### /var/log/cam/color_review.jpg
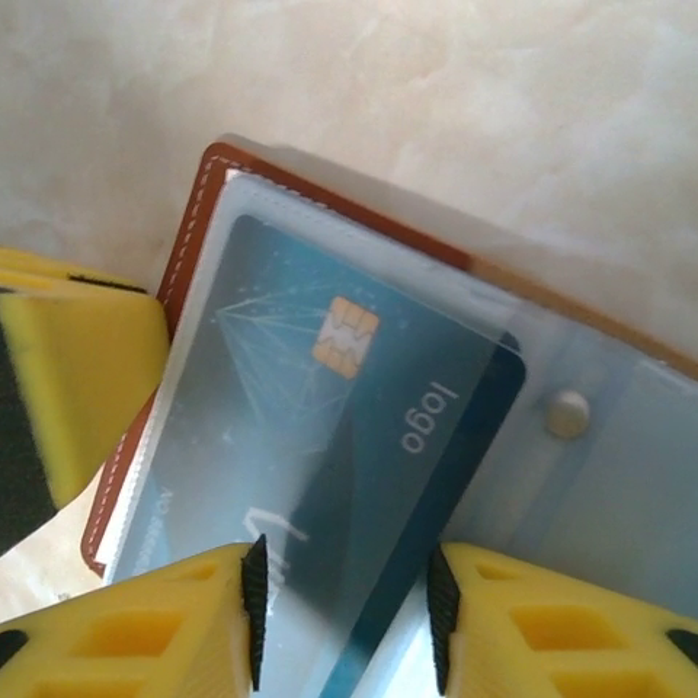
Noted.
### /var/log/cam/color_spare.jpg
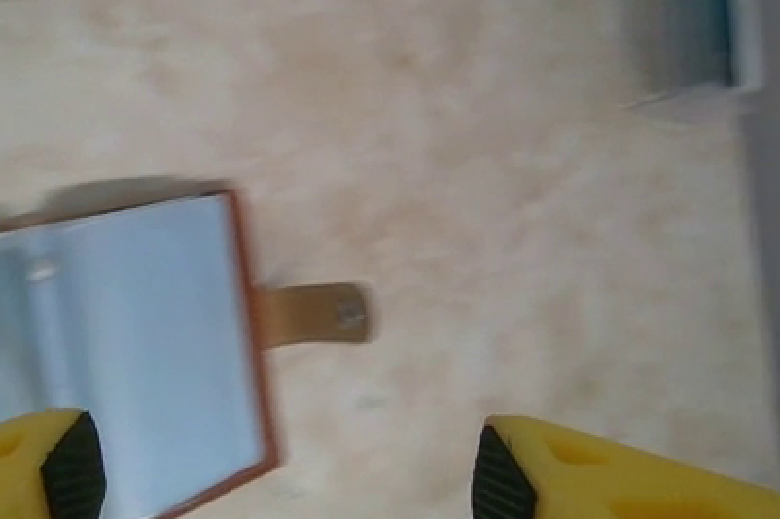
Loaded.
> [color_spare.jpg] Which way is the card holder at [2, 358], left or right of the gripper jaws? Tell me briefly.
Easy: left.
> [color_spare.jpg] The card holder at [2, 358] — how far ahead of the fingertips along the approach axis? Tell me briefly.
It's 99 mm.
